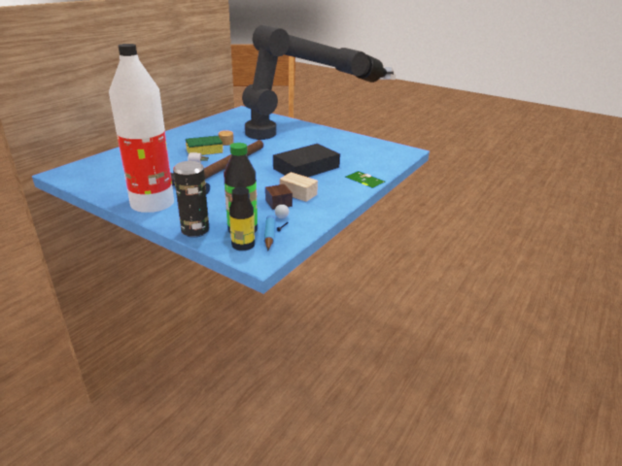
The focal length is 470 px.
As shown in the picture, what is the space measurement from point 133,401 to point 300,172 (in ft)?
3.222

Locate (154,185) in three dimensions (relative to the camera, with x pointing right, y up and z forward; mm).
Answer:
(-309, 93, 924)

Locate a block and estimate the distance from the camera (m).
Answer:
(278, 196), 0.963 m

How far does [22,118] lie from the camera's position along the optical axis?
106.4 centimetres

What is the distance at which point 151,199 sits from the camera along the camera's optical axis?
0.935 metres

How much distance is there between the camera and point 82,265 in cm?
131.8

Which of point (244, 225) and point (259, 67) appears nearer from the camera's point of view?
point (244, 225)

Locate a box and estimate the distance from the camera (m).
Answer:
(306, 160), 1.107 m

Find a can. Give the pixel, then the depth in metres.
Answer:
(191, 198), 0.826 metres

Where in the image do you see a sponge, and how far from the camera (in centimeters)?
[204,145], 120.0 centimeters

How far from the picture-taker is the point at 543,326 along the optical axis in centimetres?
189.3

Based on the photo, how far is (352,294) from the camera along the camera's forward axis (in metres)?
2.031

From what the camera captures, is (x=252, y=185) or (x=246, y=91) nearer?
(x=252, y=185)

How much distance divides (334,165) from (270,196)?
0.254m

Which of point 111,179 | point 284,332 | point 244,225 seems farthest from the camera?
point 284,332

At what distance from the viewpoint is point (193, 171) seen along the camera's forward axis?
31.73 inches

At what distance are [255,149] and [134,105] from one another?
16.49 inches

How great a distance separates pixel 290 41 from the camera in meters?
1.256

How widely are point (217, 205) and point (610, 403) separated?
1.481 m

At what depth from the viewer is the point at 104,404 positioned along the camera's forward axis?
4.957 ft

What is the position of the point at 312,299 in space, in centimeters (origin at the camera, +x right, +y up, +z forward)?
(0.6, -28.3, 199.5)
